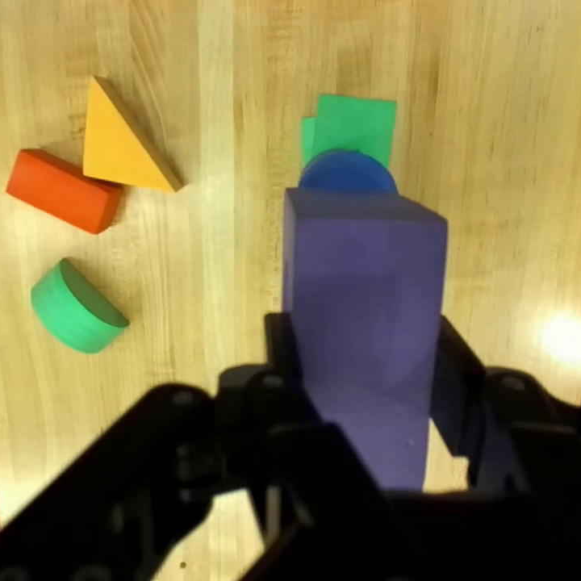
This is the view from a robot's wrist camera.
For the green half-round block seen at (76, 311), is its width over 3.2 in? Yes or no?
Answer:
No
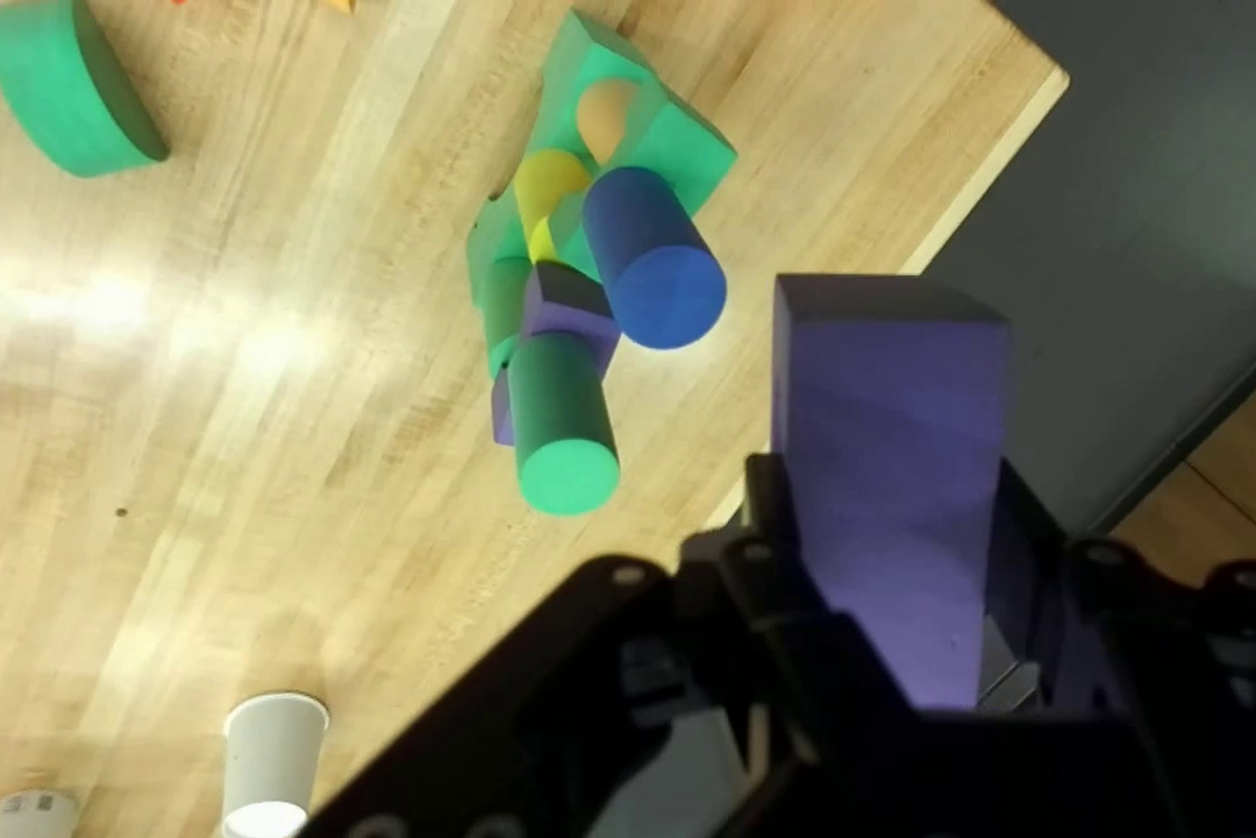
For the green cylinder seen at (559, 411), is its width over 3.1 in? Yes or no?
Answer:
No
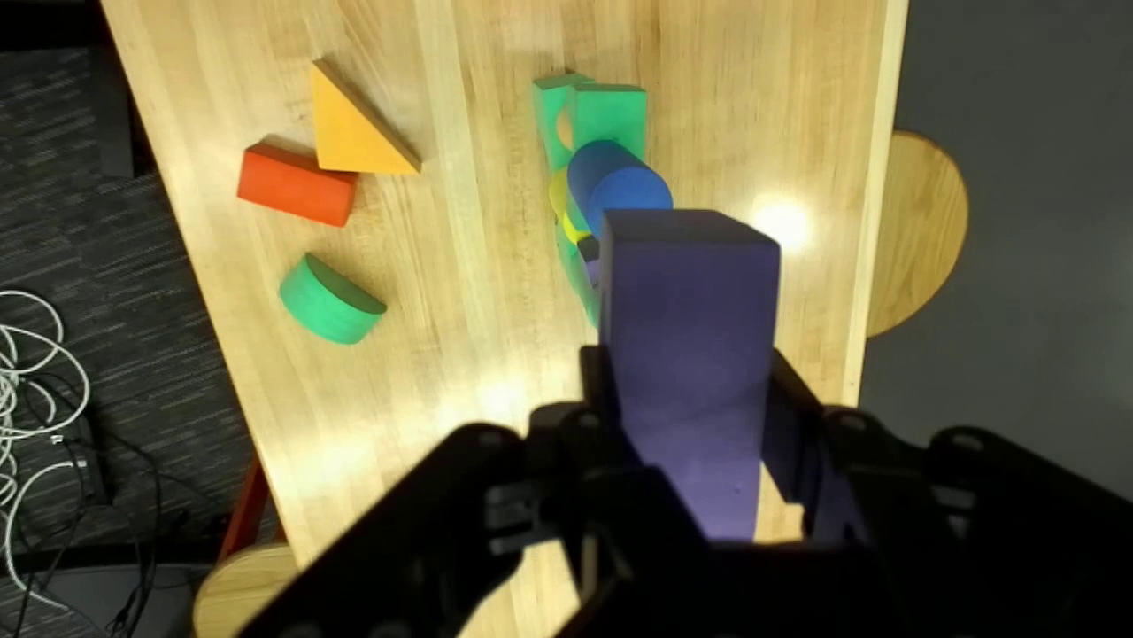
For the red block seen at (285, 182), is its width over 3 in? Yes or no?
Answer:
No
